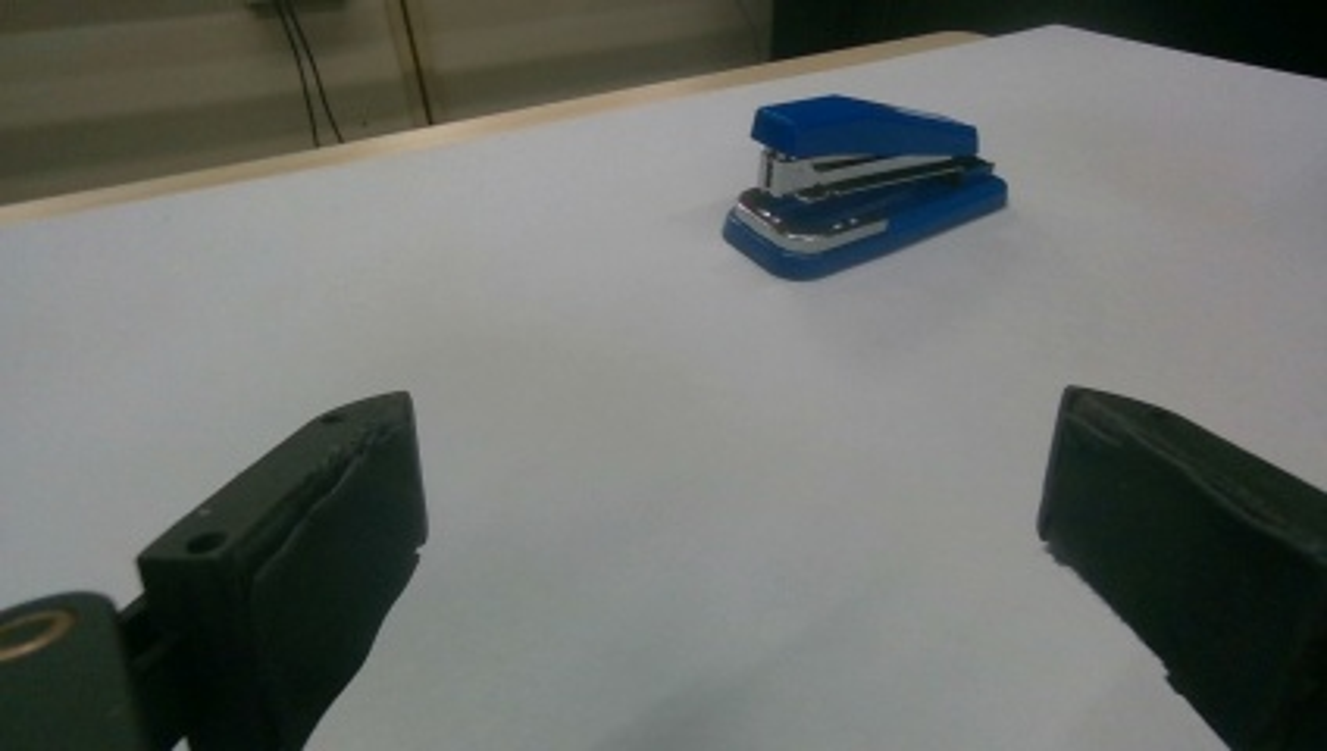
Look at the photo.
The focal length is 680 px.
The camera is 0.14 m above the work surface.
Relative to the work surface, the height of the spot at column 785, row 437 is 0.00 m.
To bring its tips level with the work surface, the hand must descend 0.07 m.
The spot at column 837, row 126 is 0.05 m above the work surface.
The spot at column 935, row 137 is 0.04 m above the work surface.
